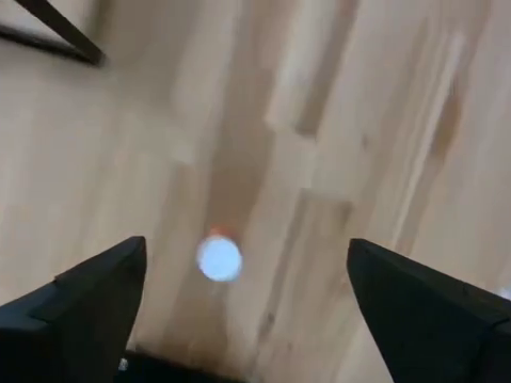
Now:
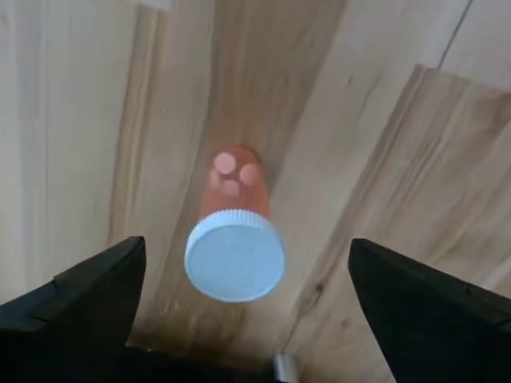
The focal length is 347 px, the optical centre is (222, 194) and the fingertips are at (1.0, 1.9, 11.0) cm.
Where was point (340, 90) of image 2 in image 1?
[270, 200]
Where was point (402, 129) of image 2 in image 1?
[301, 220]
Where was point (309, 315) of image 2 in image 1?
[267, 340]
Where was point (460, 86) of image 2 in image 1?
[323, 199]
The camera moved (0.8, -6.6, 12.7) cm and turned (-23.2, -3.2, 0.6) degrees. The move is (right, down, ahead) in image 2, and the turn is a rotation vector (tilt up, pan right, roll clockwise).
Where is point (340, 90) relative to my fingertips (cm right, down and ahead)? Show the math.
Match in image 1: (270, 200)
Lens distortion: small
Corrected for the turn = (270, 200) rotated by (23.2, 3.2, -0.6) degrees = (294, 51)
Disparity in x = 294 - 340 = -46 px
Pixels from centre = 294 - 222 = 72 px
Depth = (focal length * move right - pixels from centre * move ahead) / disparity = (347 * 0.8 - 72 * 12.7) / (-46) = (277.6 - 914.4) / (-46) = -636.8 / (-46) = 13.8 cm
Right of the camera = (x - centre x) * depth / focal length = (340 - 222) * 13.8 / 347 = 4.7 cm
Down from the camera = (y - centre y) * depth / focal length = (90 - 194) * 13.8 / 347 = -4.1 cm
Offset = (right, down, depth) - fingertips = (4.7, -4.1, 13.8) - (1.0, 1.9, 11.0) = (3.7, -6.0, 2.8) cm
Would closing now pinch that exact spot? no
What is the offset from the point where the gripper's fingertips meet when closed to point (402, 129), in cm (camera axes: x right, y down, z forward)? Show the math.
Match in image 1: (301, 220)
Lens distortion: small
Corrected for the turn = (301, 220) rotated by (23.2, 3.2, -0.6) degrees = (326, 73)
Disparity in x = 326 - 402 = -76 px
Pixels from centre = 326 - 222 = 104 px
Depth = (focal length * move right - pixels from centre * move ahead) / disparity = (347 * 0.8 - 104 * 12.7) / (-76) = (277.6 - 1320.8) / (-76) = -1043.2 / (-76) = 13.7 cm
Right of the camera = (x - centre x) * depth / focal length = (402 - 222) * 13.7 / 347 = 7.1 cm
Down from the camera = (y - centre y) * depth / focal length = (129 - 194) * 13.7 / 347 = -2.6 cm
Offset = (right, down, depth) - fingertips = (7.1, -2.6, 13.7) - (1.0, 1.9, 11.0) = (6.1, -4.5, 2.7) cm
Would closing now pinch that exact spot? no
